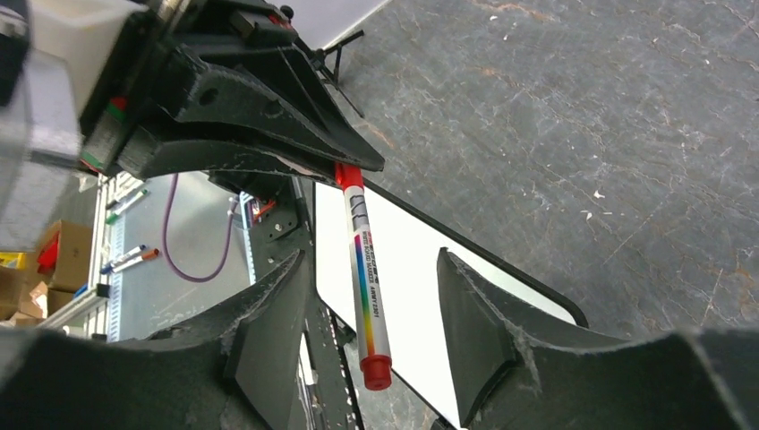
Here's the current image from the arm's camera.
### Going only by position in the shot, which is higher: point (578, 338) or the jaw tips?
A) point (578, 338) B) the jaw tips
B)

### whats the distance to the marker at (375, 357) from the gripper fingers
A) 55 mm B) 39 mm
B)

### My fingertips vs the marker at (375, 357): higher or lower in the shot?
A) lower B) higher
B)

